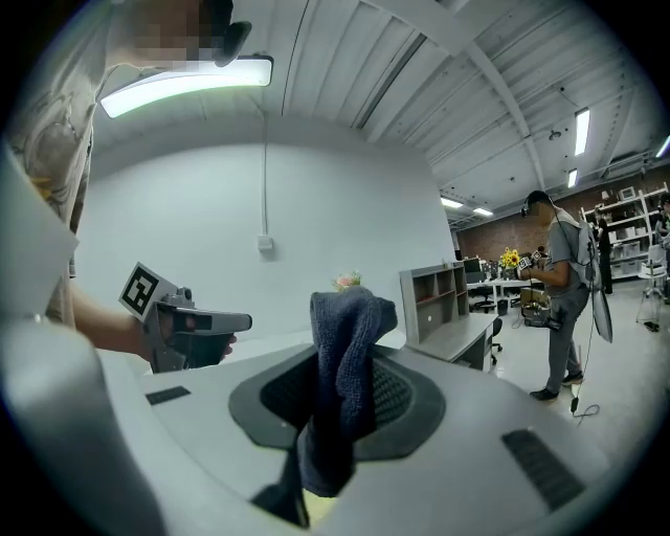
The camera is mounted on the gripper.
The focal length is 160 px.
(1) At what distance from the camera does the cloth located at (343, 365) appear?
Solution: 0.089 meters
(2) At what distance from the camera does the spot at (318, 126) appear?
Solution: 1.212 meters
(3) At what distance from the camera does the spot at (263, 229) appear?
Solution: 0.952 meters
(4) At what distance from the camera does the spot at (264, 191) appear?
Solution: 0.979 meters
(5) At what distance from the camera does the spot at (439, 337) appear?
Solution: 1.152 meters
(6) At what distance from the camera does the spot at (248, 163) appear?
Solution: 0.958 meters
